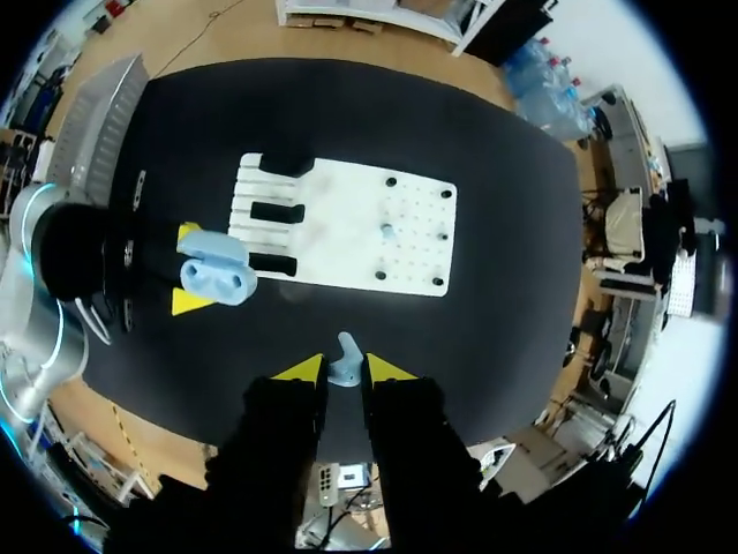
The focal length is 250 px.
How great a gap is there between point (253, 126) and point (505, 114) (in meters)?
0.434

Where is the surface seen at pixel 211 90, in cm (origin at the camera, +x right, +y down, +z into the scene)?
(-22.5, -28.3, 25.8)

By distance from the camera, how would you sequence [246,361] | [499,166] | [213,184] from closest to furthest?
[213,184] → [246,361] → [499,166]

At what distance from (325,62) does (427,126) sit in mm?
191

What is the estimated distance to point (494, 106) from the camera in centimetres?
31.7

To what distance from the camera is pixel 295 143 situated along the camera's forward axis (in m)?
0.286

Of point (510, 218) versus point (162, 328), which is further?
point (510, 218)

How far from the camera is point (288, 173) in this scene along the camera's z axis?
0.262m

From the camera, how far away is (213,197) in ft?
0.910

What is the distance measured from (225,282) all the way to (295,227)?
0.168 metres

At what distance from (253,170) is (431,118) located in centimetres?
26.8

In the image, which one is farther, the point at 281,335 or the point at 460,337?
the point at 460,337

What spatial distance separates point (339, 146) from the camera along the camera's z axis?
29.3 centimetres

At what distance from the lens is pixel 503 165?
324 millimetres

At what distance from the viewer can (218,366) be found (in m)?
0.296

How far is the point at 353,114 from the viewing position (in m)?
0.292

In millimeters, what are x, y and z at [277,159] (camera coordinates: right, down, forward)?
(-89, -127, 253)
